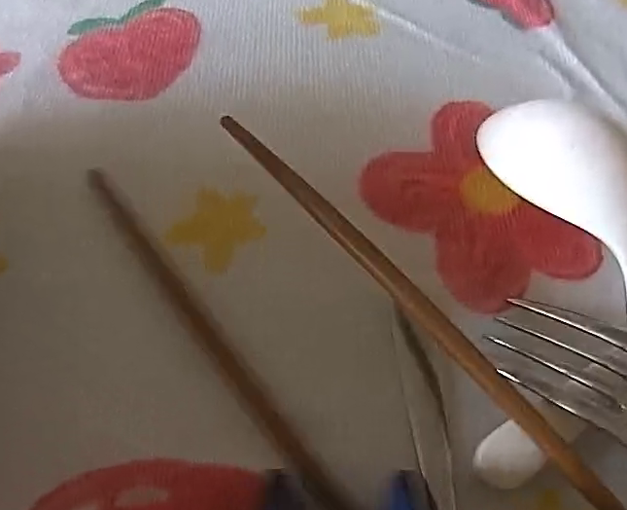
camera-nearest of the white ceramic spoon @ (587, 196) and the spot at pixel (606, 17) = white ceramic spoon @ (587, 196)
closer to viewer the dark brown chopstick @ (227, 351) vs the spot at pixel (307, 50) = dark brown chopstick @ (227, 351)
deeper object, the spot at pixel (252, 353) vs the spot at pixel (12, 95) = spot at pixel (12, 95)
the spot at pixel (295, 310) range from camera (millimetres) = 145
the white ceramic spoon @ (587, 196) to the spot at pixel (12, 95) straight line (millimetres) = 177
